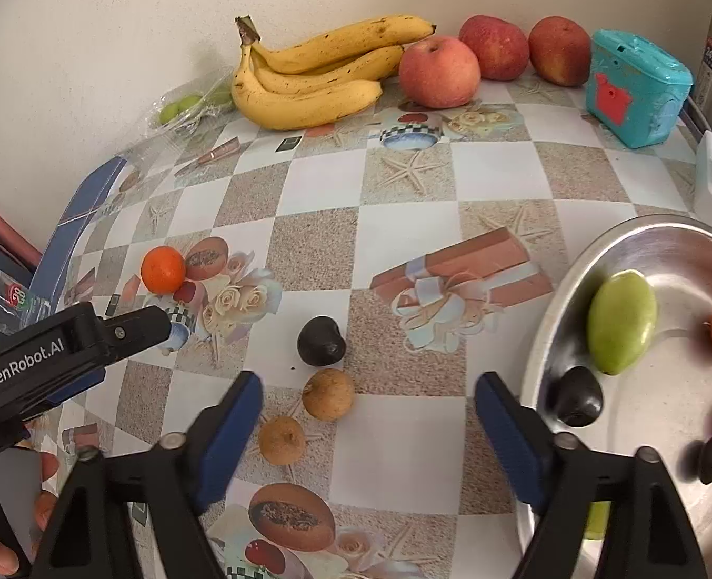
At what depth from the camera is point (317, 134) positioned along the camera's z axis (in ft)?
0.887

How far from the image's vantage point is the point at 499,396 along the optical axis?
8.8 cm

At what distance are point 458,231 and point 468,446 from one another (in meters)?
0.121

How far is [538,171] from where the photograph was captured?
0.188 metres

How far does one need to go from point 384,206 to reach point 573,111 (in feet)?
0.669

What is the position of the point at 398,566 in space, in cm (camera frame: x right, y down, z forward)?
(2.0, 13.6, 11.4)

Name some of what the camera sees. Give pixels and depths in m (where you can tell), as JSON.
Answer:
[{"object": "teal box", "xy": [639, 86]}, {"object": "green mango", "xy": [621, 321], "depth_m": 0.108}, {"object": "dark plum", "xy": [321, 341], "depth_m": 0.163}, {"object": "steel bowl", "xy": [552, 328], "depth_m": 0.118}]

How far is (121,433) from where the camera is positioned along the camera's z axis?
19.2 cm

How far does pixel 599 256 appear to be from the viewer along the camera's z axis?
0.124 meters

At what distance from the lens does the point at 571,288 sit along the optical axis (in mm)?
123

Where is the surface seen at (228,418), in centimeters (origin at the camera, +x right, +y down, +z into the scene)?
(-3.7, 3.7, 8.3)

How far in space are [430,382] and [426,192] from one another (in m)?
0.123

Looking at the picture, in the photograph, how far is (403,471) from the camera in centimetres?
13.8

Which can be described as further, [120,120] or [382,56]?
[120,120]

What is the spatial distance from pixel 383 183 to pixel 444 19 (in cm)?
25.3

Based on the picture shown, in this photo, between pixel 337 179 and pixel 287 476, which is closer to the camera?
pixel 287 476

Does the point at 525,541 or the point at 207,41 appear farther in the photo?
the point at 207,41

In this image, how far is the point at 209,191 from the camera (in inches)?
10.97
